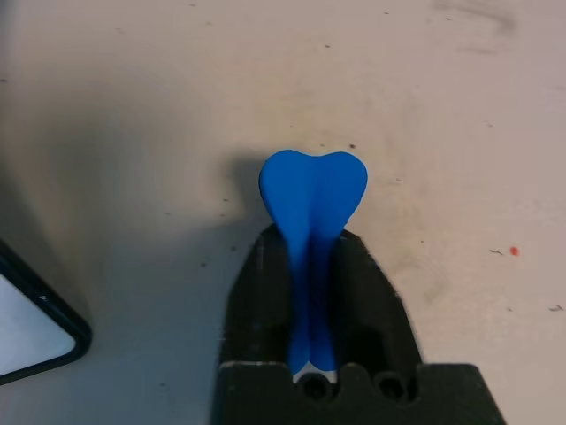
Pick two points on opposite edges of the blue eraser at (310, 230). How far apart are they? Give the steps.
Physical size: about 6.3 cm
Endpoints: (304, 365), (314, 156)
Size in pixels = sqrt((314 - 304)^2 + (365 - 156)^2) = 209 px
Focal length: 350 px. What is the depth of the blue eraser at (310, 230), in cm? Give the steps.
Distance from the camera = focal length * physical size / size in pixels = 350 * 6.3 / 209 = 10.6 cm
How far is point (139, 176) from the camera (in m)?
0.121
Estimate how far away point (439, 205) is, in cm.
11.8
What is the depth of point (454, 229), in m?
0.117
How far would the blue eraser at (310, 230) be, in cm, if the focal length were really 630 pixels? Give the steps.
Distance from the camera = focal length * physical size / size in pixels = 630 * 6.3 / 209 = 19.0 cm
